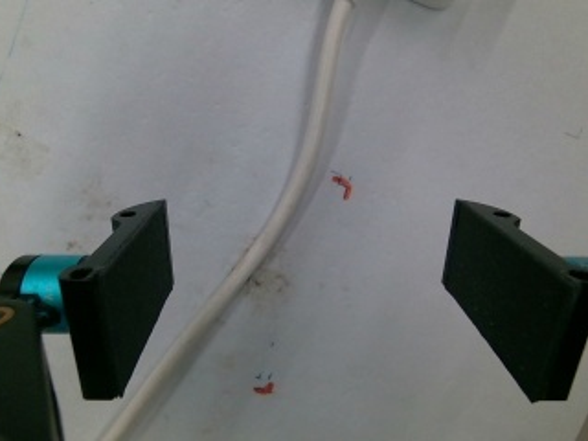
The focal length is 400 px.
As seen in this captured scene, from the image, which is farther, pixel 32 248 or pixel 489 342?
pixel 32 248

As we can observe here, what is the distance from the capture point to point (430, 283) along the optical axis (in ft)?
0.591

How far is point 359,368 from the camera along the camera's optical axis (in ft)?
0.597

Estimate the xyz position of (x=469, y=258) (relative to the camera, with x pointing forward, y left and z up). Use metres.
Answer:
(0.103, -0.044, -0.009)

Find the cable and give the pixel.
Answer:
(289, 197)

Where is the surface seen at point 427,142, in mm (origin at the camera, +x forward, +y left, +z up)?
(174, -57, 34)

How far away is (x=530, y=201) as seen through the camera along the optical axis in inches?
7.07

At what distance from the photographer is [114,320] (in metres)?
0.074

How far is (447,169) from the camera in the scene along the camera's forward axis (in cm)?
17.6

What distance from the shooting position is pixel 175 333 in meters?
0.175

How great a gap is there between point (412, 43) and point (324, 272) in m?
0.105

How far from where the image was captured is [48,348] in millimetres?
172

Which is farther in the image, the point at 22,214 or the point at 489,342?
the point at 22,214

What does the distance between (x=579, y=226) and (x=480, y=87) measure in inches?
3.01

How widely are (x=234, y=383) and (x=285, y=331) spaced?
0.110ft

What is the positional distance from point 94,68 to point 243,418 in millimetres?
167

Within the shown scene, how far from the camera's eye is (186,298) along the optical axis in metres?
0.174

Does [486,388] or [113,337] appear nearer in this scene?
[113,337]
